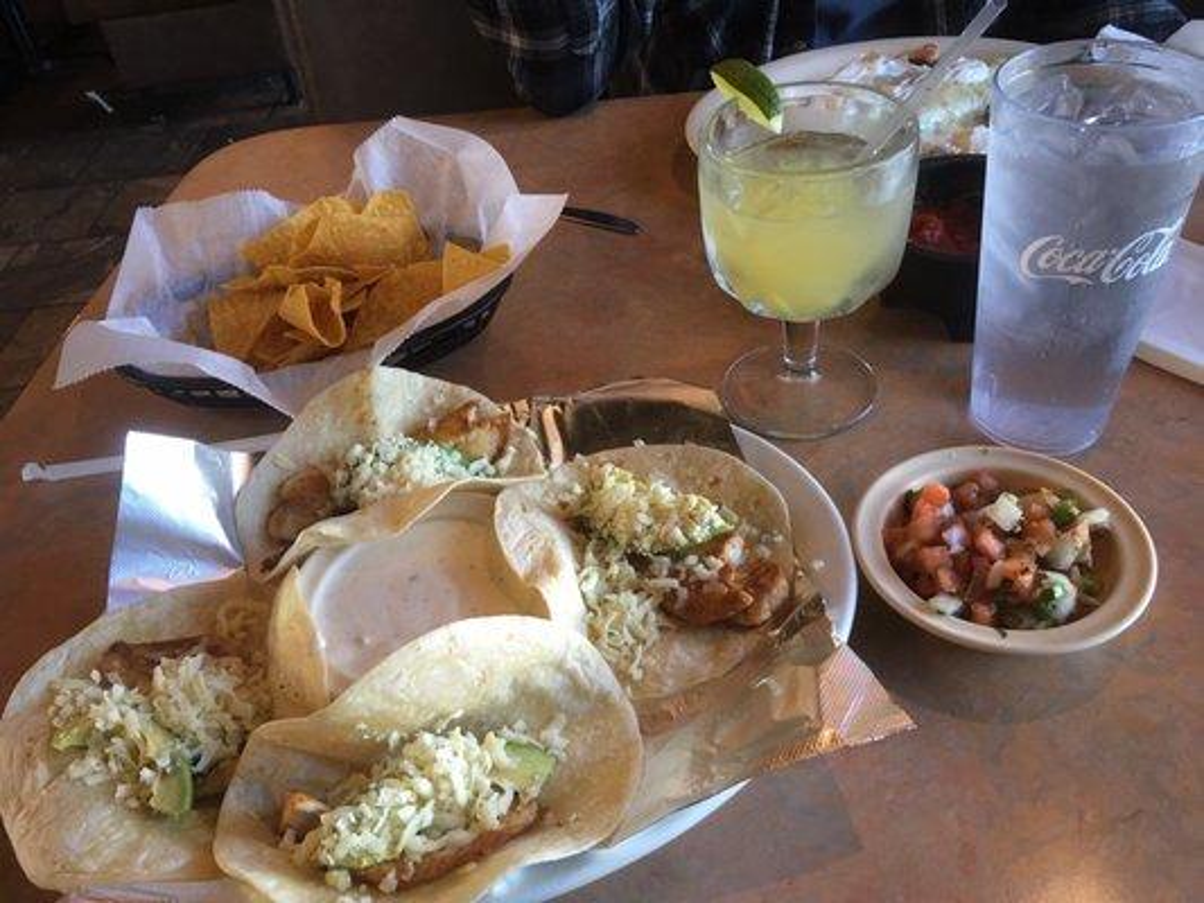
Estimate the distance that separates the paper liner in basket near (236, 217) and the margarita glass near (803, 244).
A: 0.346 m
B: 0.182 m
A: 0.346 m
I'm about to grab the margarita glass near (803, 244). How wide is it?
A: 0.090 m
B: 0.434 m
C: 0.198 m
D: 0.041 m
A: 0.090 m
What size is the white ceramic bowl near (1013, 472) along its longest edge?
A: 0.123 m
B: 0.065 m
A: 0.123 m
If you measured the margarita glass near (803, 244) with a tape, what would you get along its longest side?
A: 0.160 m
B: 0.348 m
A: 0.160 m
